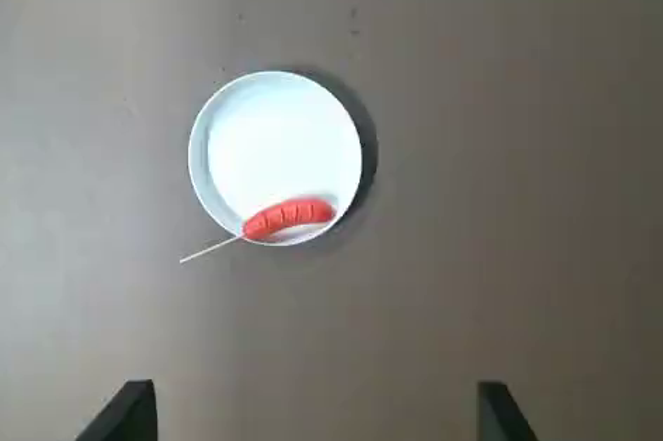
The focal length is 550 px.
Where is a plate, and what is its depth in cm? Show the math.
Location: (274, 143)
Edge pixels: (275, 70), (275, 245)
Apparent size = 245 − 70 = 175 px
Real size ≈ 18.7 cm
Distance from the camera = focal length × real size / apparent size = 550 × 18.7 / 175 = 58.8 cm
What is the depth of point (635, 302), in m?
0.597
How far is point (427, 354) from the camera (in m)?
0.620
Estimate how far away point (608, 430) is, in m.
0.624
